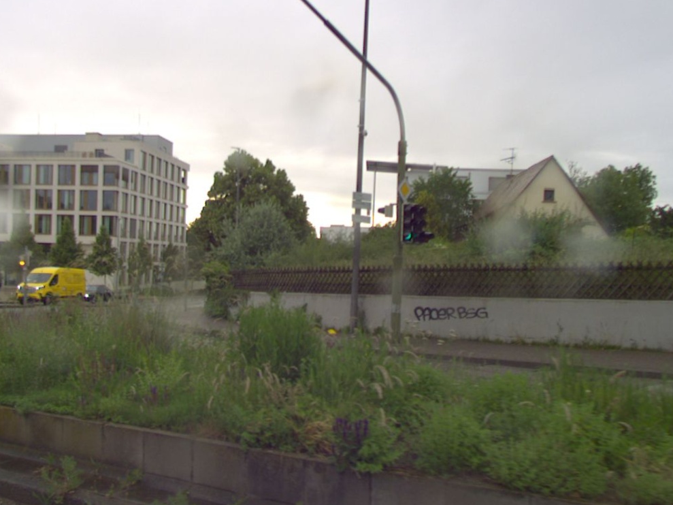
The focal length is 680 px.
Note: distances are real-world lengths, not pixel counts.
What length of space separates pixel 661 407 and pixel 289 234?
644 inches

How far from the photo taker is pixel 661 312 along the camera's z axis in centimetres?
1372

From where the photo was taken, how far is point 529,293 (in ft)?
50.5

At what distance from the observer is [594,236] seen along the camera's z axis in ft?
65.2

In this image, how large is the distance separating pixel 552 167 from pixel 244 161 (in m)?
22.2

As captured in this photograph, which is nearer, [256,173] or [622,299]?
[622,299]

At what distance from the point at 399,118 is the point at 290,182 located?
3536 centimetres

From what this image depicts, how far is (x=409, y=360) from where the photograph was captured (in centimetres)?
537

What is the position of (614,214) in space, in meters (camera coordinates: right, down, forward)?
(27.05, -3.59, 70.71)

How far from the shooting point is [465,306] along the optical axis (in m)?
16.2

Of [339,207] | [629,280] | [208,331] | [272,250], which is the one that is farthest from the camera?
[272,250]

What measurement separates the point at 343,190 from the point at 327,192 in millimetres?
446

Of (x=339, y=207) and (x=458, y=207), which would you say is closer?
(x=339, y=207)

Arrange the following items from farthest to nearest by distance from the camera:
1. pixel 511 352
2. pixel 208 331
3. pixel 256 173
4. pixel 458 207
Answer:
pixel 458 207 > pixel 256 173 > pixel 511 352 > pixel 208 331

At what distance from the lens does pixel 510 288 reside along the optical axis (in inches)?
618

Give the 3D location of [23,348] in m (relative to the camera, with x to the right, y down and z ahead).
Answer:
(-3.09, 0.92, 6.37)

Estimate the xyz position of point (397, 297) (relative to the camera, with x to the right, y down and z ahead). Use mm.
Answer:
(1497, 1095, 17363)

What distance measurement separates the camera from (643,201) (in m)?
73.2

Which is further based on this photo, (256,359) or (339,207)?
(339,207)

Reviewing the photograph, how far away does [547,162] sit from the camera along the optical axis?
166 feet

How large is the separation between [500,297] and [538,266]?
1.05m

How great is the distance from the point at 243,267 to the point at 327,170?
371 inches

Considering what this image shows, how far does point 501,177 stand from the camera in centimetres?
7752
